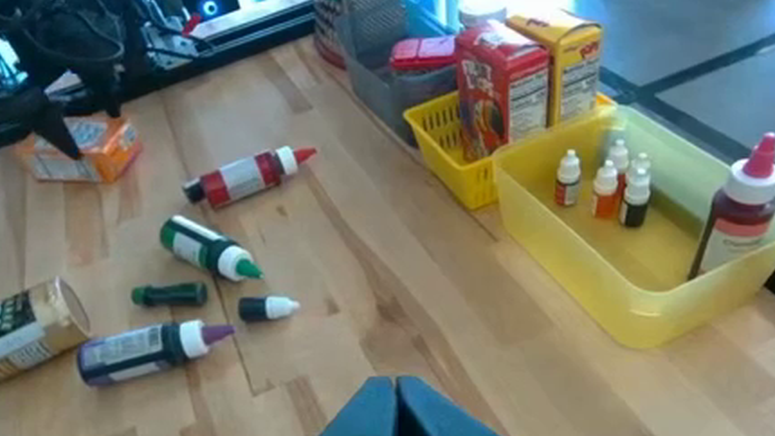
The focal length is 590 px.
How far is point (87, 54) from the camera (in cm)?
58.3
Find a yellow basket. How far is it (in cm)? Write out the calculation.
Location: (646, 256)
Edges: (559, 126), (738, 304)
Size in the image = √((738 − 559)² + (304 − 126)²) = 252 px
Real size ≈ 18.9 cm
Distance = focal length × real size / size in the image = 590 × 18.9 / 252 = 44.2 cm
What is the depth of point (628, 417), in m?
0.361
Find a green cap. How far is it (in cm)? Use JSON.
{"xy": [246, 267], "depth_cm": 49.0}
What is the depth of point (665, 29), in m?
2.331
